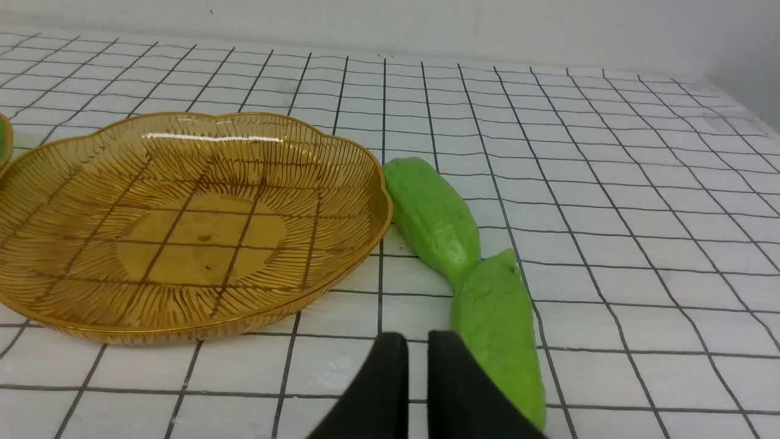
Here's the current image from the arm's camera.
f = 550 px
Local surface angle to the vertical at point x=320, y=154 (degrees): 40
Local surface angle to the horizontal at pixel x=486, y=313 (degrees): 10
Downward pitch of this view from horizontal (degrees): 34
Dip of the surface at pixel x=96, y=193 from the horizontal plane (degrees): 18
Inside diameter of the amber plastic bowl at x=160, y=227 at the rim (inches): 9
